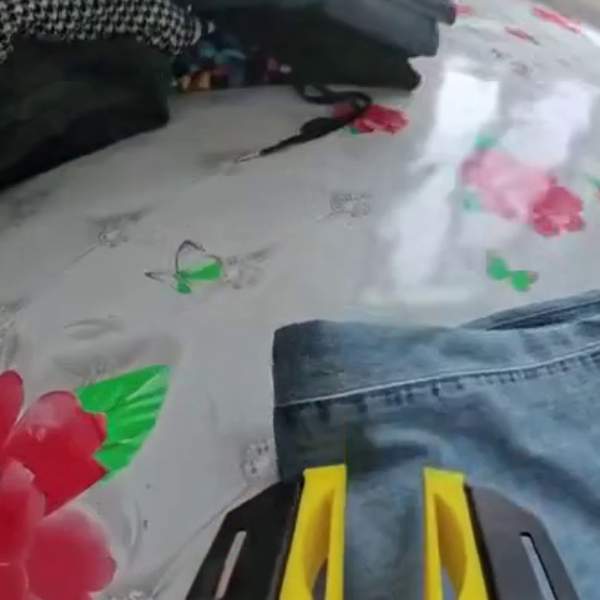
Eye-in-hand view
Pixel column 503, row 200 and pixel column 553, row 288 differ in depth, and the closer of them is pixel column 553, row 288.
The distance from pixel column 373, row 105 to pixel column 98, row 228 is 33.1cm.
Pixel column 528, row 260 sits 34.9cm from the camera.
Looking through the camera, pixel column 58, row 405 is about 25.0cm away.
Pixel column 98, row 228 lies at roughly 35.1cm from the camera.
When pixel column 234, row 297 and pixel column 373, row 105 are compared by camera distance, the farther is pixel column 373, row 105.
